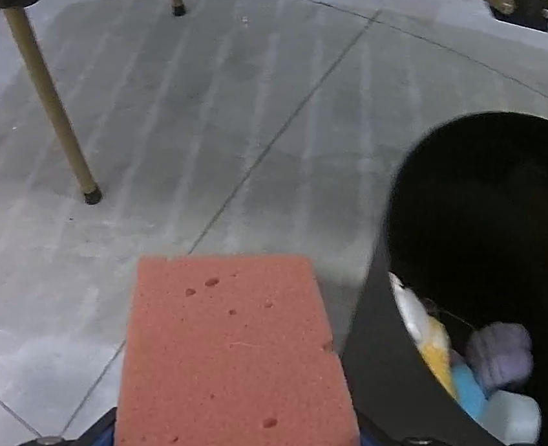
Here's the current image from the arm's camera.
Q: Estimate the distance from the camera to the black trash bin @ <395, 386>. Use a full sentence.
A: The range from the camera to the black trash bin @ <395, 386> is 0.238m.
